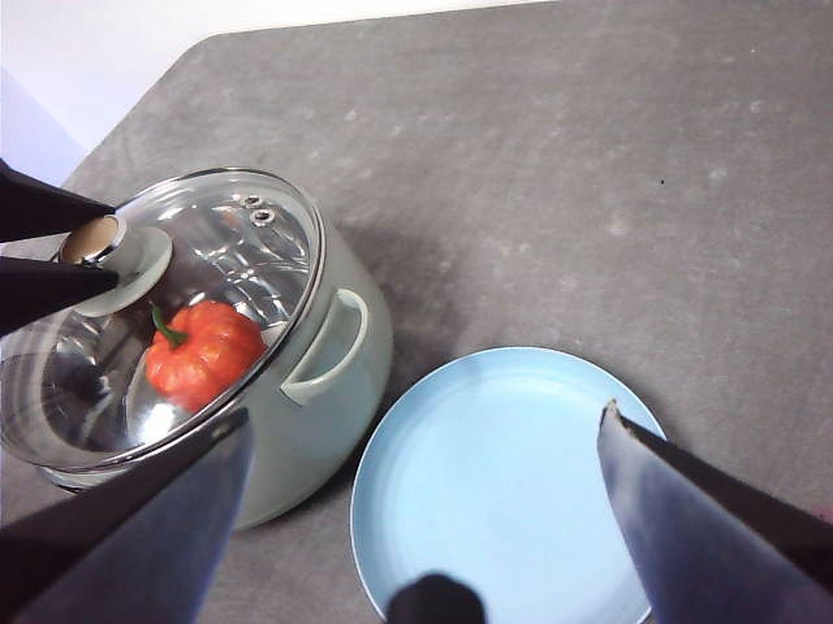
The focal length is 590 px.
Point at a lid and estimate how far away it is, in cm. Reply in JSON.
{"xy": [82, 408], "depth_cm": 41.1}
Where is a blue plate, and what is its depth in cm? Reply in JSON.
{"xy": [478, 490], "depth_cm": 38.3}
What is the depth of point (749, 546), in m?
0.082
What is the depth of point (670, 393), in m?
0.381
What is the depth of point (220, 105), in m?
0.825
